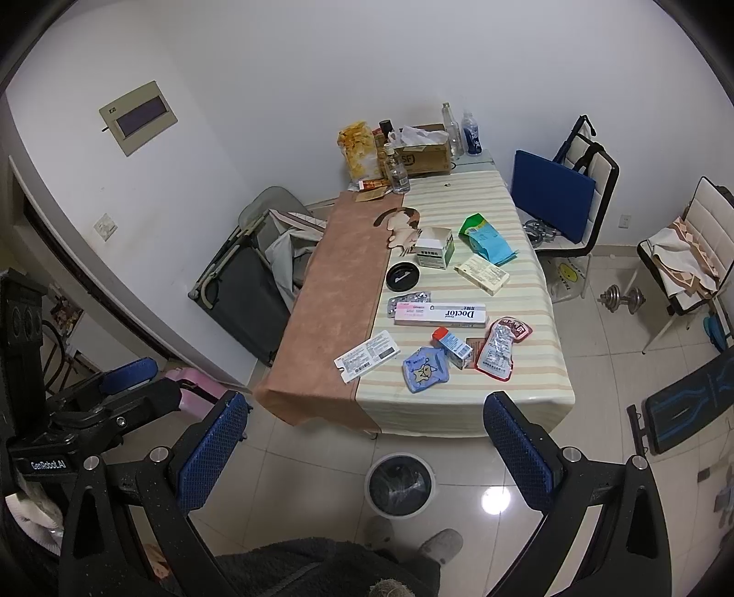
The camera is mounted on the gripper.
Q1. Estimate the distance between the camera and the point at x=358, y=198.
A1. 1103 mm

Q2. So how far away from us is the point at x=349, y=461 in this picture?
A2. 1157 mm

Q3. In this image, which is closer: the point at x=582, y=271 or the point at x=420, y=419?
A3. The point at x=420, y=419

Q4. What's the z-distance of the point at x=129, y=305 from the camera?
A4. 995 mm

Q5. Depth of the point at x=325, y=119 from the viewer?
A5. 1107 mm

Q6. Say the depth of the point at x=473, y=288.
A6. 653 mm

